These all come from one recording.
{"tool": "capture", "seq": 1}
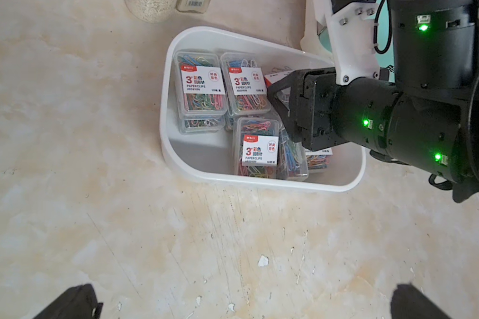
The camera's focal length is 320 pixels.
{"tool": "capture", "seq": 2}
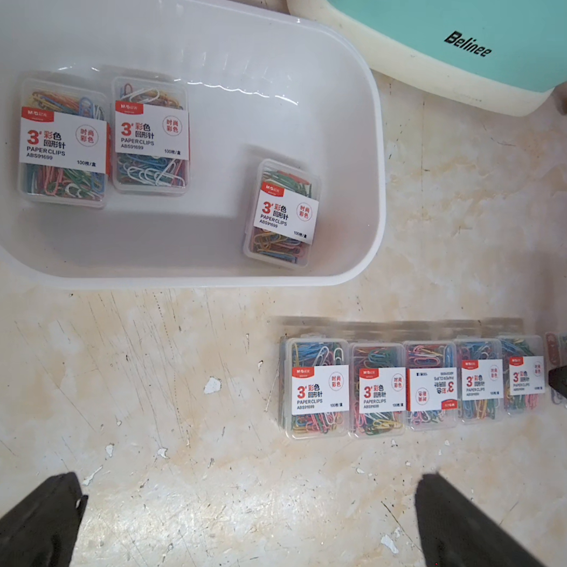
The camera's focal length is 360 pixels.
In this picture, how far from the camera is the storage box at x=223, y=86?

27.7 cm.

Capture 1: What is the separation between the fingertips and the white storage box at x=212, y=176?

20.1 cm.

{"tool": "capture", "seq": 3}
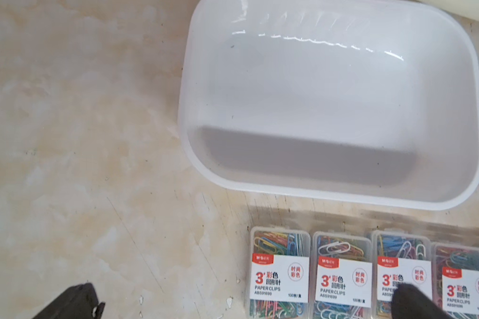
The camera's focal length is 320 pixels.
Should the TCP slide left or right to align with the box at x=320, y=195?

Right.

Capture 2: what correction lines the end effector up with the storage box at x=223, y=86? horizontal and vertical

1.2 cm left, then 9.6 cm up.

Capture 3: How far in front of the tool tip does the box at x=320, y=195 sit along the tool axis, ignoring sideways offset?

14.8 cm.

